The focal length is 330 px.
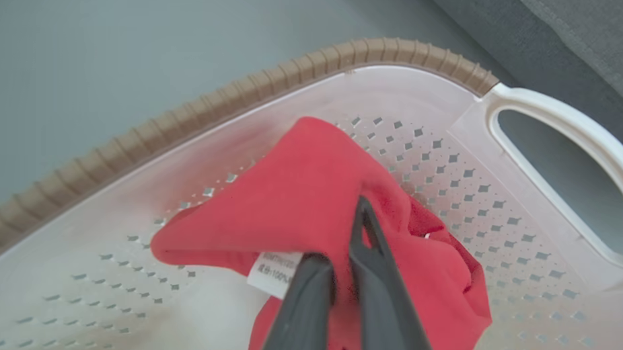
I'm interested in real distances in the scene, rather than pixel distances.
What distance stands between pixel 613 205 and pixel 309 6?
379mm

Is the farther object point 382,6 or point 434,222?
point 382,6

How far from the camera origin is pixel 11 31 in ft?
0.90

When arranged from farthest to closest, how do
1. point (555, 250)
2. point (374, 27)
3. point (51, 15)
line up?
1. point (374, 27)
2. point (51, 15)
3. point (555, 250)

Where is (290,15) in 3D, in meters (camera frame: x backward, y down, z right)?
(-0.334, -0.159, -0.020)

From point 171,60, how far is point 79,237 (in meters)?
0.21

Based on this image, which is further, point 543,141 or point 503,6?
point 543,141

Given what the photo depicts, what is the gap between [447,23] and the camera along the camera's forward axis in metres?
0.35

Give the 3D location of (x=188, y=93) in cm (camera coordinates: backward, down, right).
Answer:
(-28.3, -6.8, -10.1)

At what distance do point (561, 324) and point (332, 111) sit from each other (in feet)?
0.56

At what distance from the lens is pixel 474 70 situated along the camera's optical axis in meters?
0.14

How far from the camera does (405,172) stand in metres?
0.20

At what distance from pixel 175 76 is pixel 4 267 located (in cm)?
21.0

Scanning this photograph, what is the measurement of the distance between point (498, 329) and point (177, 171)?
0.21 m

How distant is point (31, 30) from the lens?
0.28 m

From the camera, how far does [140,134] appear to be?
11.7cm

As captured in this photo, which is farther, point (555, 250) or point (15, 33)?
point (15, 33)

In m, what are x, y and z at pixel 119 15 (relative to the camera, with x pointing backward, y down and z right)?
(-0.298, -0.138, -0.165)

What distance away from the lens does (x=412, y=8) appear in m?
0.36

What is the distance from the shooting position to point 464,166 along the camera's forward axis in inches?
6.87

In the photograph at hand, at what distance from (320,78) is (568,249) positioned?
0.15 metres

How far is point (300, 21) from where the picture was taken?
13.13 inches

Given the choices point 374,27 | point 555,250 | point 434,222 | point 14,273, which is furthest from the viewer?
point 374,27
